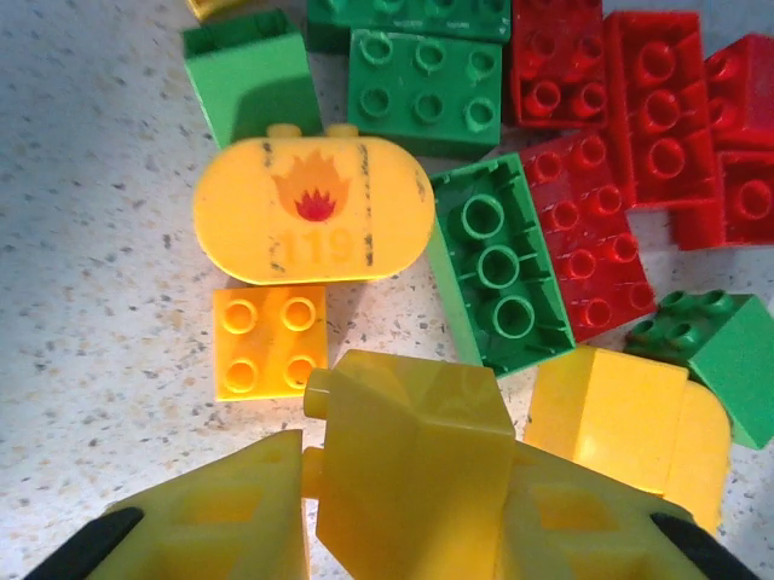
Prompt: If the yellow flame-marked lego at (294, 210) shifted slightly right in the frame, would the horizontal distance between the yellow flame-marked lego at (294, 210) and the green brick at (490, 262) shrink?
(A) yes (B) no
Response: A

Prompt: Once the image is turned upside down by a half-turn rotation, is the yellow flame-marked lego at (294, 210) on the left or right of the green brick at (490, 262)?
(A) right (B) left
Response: A

